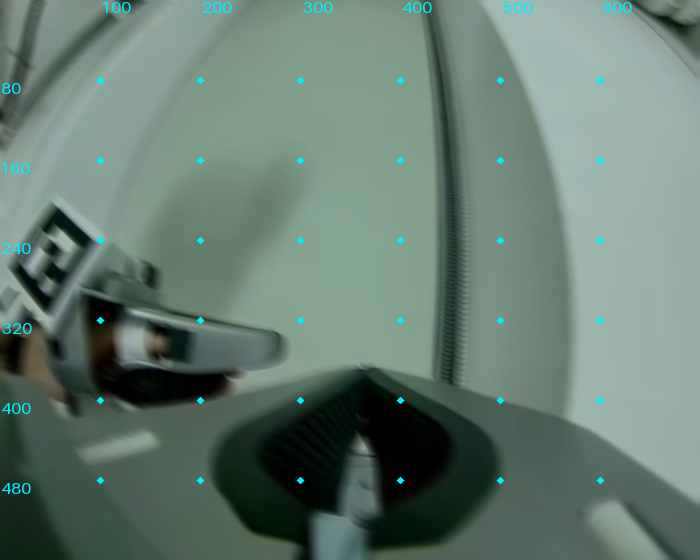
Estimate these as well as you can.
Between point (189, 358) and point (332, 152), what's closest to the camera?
point (189, 358)

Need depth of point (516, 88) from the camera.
6.2 inches

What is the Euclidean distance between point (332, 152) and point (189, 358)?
15.4 inches

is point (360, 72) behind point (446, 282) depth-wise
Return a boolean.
true

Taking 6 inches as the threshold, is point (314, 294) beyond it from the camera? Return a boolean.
true

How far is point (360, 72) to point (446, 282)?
19.5 inches

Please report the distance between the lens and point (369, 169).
15.0 inches

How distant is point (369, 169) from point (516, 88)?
10.2 inches

